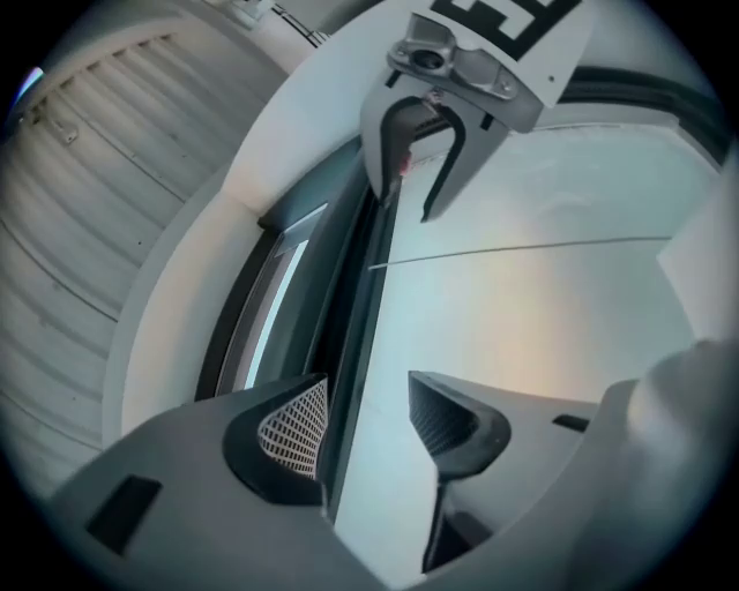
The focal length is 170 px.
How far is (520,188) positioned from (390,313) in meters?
0.25

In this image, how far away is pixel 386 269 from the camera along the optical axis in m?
0.24

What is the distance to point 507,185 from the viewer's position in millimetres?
185

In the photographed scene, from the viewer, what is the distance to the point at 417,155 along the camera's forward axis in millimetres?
324

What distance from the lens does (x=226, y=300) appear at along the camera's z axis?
60.3 cm

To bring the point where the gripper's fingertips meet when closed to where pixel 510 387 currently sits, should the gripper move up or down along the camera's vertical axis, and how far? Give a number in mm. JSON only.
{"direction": "down", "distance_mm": 21}

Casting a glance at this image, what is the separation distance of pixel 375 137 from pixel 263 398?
0.590ft

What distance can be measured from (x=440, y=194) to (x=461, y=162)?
29mm

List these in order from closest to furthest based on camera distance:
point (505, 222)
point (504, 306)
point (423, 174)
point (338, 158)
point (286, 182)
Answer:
1. point (504, 306)
2. point (505, 222)
3. point (423, 174)
4. point (338, 158)
5. point (286, 182)

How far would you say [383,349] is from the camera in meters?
0.19

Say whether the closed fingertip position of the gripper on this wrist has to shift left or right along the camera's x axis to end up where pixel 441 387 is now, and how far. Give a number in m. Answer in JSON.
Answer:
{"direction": "right", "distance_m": 0.031}

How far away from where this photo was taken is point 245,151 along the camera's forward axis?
0.43 metres

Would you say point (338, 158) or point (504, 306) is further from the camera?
point (338, 158)

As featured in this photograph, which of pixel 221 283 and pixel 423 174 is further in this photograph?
pixel 221 283

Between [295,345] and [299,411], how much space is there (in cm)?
6.0

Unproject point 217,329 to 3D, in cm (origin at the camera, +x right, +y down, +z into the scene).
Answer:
(-60.6, 14.3, 55.6)

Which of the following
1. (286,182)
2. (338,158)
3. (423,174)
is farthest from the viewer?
(286,182)

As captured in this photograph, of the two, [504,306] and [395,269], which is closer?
[504,306]

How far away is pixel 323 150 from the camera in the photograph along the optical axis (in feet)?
1.41

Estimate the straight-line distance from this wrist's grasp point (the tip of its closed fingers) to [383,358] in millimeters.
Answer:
78

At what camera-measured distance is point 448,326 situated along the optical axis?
0.530ft

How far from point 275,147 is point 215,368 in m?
0.82

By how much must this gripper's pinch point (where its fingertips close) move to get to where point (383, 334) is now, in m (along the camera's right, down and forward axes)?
(0.008, -0.006, 0.090)

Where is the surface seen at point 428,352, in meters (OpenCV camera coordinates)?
(0.057, 0.058, 0.160)

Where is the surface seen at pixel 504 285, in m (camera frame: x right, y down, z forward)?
(0.129, -0.008, 0.145)

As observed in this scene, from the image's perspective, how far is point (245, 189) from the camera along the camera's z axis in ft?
1.93

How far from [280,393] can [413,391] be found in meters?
0.08
